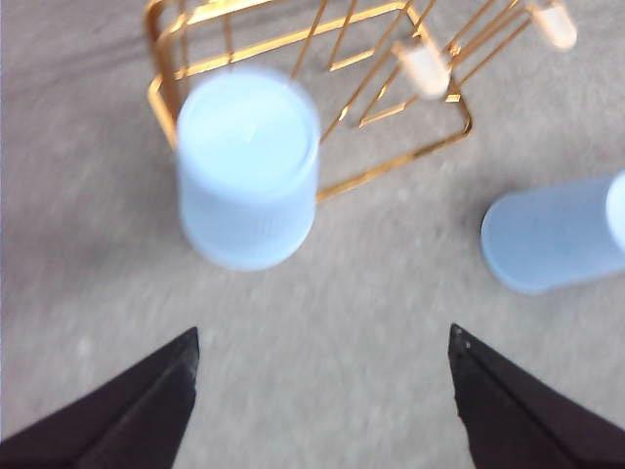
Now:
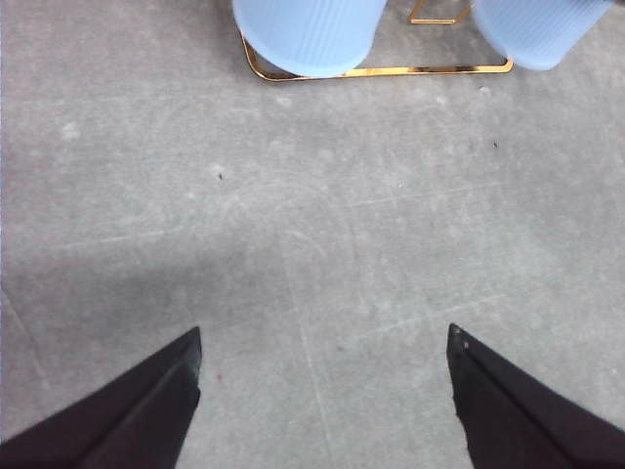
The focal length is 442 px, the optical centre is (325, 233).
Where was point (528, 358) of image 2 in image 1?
hidden
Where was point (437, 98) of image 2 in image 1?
[398, 193]
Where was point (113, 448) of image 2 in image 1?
on the gripper
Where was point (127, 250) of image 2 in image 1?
hidden
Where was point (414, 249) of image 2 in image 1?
[395, 353]
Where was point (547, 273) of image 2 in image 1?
[526, 336]
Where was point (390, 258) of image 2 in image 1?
[374, 369]
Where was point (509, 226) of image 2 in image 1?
[484, 301]
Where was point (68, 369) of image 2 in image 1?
out of view
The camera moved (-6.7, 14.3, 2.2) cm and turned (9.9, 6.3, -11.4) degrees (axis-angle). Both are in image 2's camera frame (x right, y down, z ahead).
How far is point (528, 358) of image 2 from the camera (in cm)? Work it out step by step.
Match in image 1: hidden, so can't triangulate
Estimated depth ≈ 30.6 cm
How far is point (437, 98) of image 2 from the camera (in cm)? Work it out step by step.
Match in image 1: (398, 193)
Lens distortion: small
Corrected for the turn = (398, 193) rotated by (-9.9, -6.3, 11.4) degrees = (348, 279)
Shift in y = 279 − 98 = 181 px
Pixels from centre = 279 − 233 = 46 px
Depth = (focal length × move down − pixels from centre × move ahead) / shift = (442 × 14.3 − 46 × 2.2) / 181 = (6320.6 − 101.2) / 181 = 6219.4 / 181 = 34.4 cm
